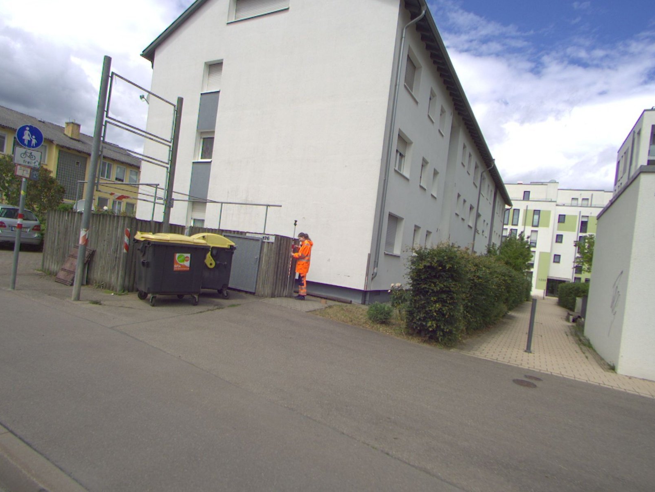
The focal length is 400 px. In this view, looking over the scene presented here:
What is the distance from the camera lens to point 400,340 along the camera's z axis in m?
7.78

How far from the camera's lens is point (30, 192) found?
1853 centimetres

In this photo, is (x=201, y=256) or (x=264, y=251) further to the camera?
(x=264, y=251)

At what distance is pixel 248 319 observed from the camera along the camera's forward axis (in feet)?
25.2

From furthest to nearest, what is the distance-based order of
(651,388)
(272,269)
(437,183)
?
(437,183)
(272,269)
(651,388)

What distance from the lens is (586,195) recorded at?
62.4 meters

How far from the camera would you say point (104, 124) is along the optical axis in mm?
7060

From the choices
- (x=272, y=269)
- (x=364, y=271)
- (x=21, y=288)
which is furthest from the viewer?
(x=364, y=271)

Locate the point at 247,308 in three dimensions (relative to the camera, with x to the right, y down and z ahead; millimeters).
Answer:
(-1776, 1318, 8779)

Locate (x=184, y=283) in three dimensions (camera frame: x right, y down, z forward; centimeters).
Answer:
(-281, 70, 776)

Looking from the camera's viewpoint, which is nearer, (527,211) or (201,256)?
(201,256)

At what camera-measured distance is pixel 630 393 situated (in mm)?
6329

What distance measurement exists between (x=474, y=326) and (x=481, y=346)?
1.54 m

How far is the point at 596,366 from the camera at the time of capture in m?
8.24

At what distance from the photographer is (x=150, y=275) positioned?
7.46 m

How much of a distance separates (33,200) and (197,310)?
47.9ft

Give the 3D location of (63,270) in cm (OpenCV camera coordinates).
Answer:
(-597, 53, 883)

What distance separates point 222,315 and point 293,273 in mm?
3707

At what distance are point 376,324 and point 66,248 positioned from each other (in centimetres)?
753

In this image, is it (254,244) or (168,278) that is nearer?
(168,278)

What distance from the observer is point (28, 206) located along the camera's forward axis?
677 inches

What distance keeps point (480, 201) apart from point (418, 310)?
23248 millimetres

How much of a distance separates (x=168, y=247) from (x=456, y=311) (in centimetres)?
563
